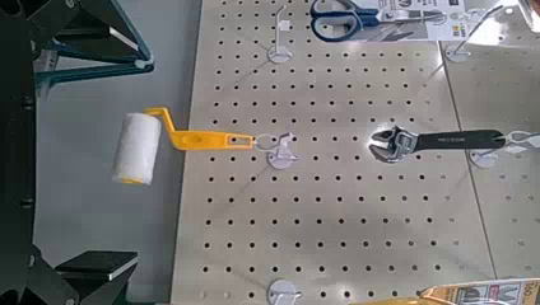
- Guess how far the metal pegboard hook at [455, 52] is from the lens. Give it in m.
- about 0.435 m
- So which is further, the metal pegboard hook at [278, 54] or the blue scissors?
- the metal pegboard hook
